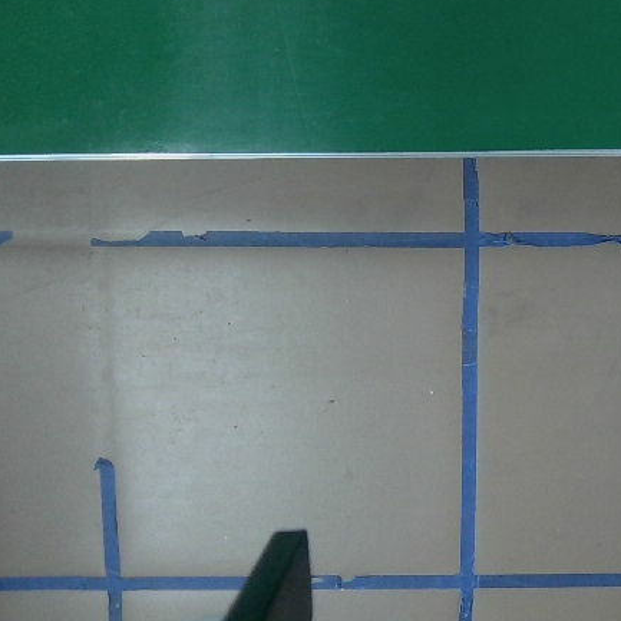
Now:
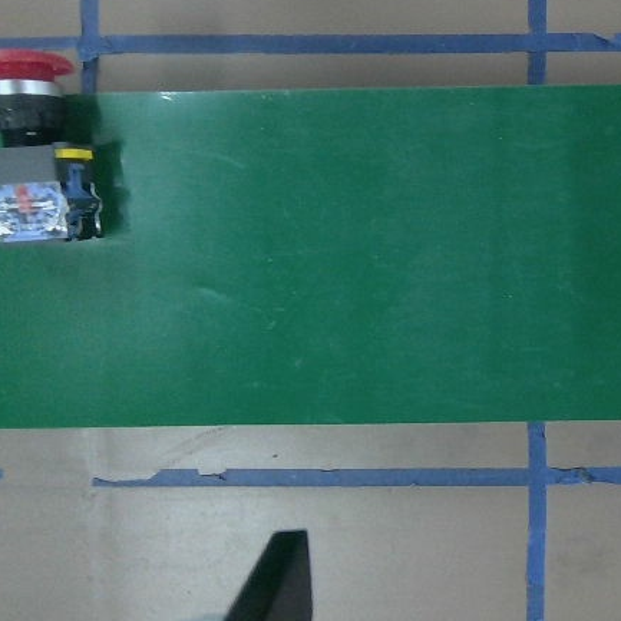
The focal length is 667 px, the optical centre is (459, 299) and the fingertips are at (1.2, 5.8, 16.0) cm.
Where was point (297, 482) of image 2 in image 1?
[268, 243]
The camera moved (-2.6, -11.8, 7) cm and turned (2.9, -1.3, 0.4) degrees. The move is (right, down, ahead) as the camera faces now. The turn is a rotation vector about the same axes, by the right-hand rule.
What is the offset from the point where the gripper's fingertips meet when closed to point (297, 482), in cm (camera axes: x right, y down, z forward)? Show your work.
Same point in image 1: (268, 243)
Lens distortion: small
Without the rotation = (268, 243) rotated by (-2.9, 1.3, -0.4) degrees = (285, 278)
Parallax in y = 278 - 482 = -204 px
Pixels from centre = 278 - 299 = -21 px
Depth = (focal length * move down - pixels from centre * move ahead) / parallax = (667 * (-11.8) - (-21) * 7) / (-204) = (-7870.6 - (-147)) / (-204) = -7723.6 / (-204) = 37.9 cm
Right of the camera = (x - centre x) * depth / focal length = (297 - 459) * 37.9 / 667 = -9.2 cm
Down from the camera = (y - centre y) * depth / focal length = (482 - 299) * 37.9 / 667 = 10.4 cm
Offset = (right, down, depth) - fingertips = (-9.2, 10.4, 37.9) - (1.2, 5.8, 16.0) = (-10.4, 4.6, 21.9) cm
Between the fingers? no
